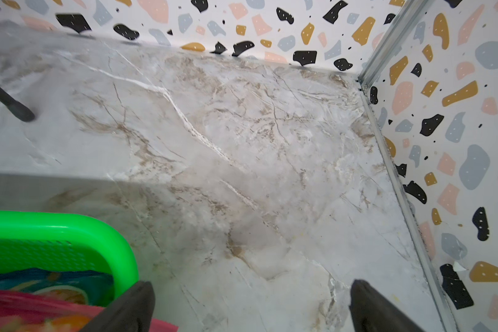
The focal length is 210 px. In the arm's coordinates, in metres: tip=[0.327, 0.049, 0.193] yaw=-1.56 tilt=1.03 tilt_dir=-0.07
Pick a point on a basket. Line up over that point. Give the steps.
Basket: at (56, 222)
Where the gripper would land: (232, 304)
Offset right in the picture ≈ -0.152 m
Offset up in the picture ≈ 0.050 m
Picture right, in the arm's axes = (cos(yaw), sin(yaw)) = (cos(-1.56), sin(-1.56)) = (0.011, -1.000)
Picture up, in the arm's axes = (-sin(yaw), cos(yaw)) = (1.000, 0.011)
Move = offset right × picture right + offset up × picture up = -0.152 × (0.011, -1.000) + 0.050 × (1.000, 0.011) = (0.048, 0.153) m
Goal = tip + move = (0.327, 0.049) + (0.048, 0.153) = (0.375, 0.202) m
Distance to move = √(0.048² + 0.153²) = 0.160 m
Lined up before the move (within 0.02 m)? 0.160 ≥ 0.02, so no
